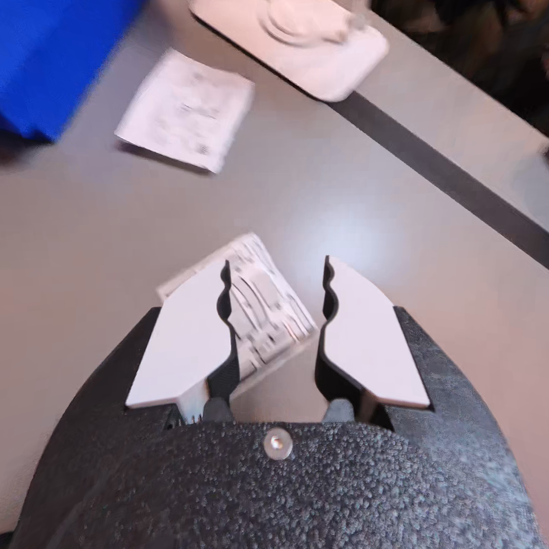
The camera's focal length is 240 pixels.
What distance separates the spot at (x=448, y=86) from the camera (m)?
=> 0.328 m.
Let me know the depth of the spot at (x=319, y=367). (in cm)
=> 7.5 cm.
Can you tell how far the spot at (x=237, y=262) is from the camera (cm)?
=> 21.5 cm.
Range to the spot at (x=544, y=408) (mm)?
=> 218 mm.
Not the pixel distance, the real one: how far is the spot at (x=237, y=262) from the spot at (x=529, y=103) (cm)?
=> 199.5 cm.
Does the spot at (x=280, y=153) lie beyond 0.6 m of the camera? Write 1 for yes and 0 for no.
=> 0
